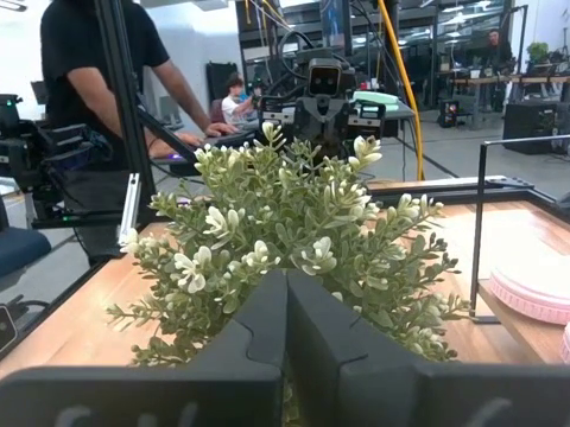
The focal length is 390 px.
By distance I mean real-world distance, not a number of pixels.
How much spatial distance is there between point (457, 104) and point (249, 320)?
231.36 inches

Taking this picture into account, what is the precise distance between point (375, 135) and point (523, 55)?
5.388 metres

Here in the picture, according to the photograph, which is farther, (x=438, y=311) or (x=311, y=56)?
(x=311, y=56)

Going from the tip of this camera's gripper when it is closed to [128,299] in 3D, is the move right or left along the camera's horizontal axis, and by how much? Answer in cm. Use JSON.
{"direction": "left", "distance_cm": 20.6}

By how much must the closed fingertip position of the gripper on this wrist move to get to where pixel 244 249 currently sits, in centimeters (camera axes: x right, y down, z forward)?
(-1.9, -0.4, 5.6)

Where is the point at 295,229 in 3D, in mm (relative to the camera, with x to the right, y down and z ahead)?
(4, 7, 171)

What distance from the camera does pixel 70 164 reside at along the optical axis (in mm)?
812

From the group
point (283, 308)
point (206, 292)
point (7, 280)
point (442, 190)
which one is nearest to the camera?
point (283, 308)

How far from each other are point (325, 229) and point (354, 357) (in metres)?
0.111

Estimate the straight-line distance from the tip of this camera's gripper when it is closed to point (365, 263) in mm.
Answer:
69

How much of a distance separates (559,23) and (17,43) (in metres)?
6.410

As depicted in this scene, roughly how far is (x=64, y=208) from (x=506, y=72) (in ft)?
18.183

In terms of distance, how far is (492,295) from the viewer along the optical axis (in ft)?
1.168

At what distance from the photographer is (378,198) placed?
77.6 centimetres

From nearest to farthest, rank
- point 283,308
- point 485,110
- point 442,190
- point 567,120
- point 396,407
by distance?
point 396,407 → point 283,308 → point 442,190 → point 567,120 → point 485,110

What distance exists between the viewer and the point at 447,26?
5.139 meters

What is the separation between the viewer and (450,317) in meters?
0.209

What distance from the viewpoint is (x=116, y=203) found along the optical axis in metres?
0.873

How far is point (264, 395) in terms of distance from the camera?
35 millimetres

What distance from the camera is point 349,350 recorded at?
65 mm

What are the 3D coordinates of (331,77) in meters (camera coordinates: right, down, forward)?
(0.068, -0.200, 0.577)

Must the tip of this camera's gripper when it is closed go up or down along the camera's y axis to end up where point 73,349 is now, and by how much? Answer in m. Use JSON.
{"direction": "down", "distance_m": 0.127}

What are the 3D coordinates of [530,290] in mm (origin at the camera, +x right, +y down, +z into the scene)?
(190, 60, 316)

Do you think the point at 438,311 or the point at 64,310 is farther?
the point at 64,310

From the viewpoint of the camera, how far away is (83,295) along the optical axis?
0.506m

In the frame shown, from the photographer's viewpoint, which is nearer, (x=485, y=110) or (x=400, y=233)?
(x=400, y=233)

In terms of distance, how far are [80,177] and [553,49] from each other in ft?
18.380
